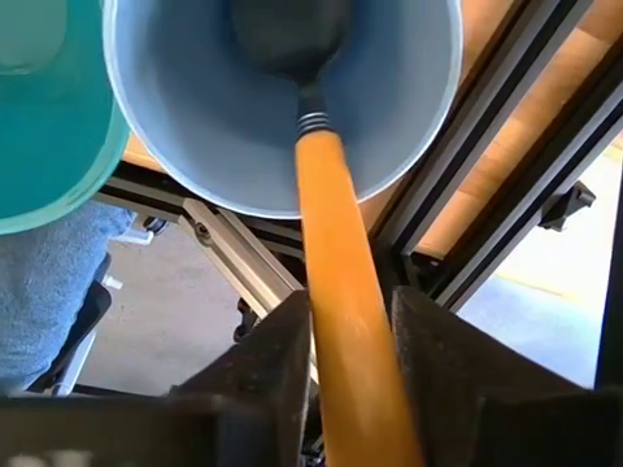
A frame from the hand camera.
- does pixel 197,125 sit closer to the lens than pixel 386,332 does
Return a boolean.
- False
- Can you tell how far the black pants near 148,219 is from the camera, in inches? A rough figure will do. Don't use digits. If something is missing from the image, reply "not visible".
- not visible
- Depth reading at pixel 203,29, in inches? A rough figure will do. Don't use digits.
- Five inches.
